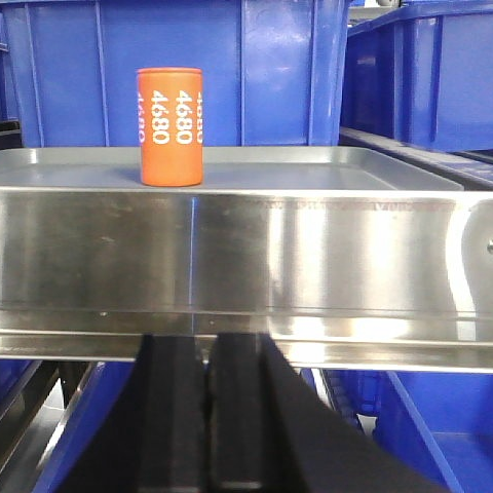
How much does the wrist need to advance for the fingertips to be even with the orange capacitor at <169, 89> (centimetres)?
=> Approximately 25.7 cm.
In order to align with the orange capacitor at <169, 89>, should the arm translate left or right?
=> Left.
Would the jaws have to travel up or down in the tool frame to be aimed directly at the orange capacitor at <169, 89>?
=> Up.
